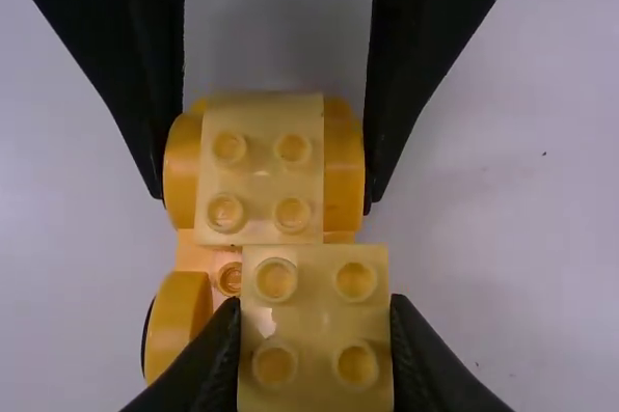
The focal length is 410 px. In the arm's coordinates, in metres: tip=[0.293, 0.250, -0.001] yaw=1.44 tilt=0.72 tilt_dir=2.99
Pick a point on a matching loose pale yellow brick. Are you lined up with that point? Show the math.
Matching loose pale yellow brick: at (314, 333)
Spot straight below the gripper: (317, 321)
Gap right in the image ≈ -0.001 m
Gap up in the image ≈ -0.001 m
Image right, in the arm's axes = (cos(yaw), sin(yaw)) = (cos(1.44), sin(1.44)) = (0.130, 0.991)
Image up, in the arm's axes = (-sin(yaw), cos(yaw)) = (-0.991, 0.130)
Move = gap right * image right + gap up * image up = -0.001 * (0.130, 0.991) + (-0.001) * (-0.991, 0.130) = (0.001, -0.001) m
Goal = tip + move = (0.293, 0.250) + (0.001, -0.001) = (0.294, 0.249) m
Length of the move = sqrt(0.001^2 + (-0.001)^2) = 0.001 m
Lined up (within 0.02 m)? 0.001 < 0.02, so yes
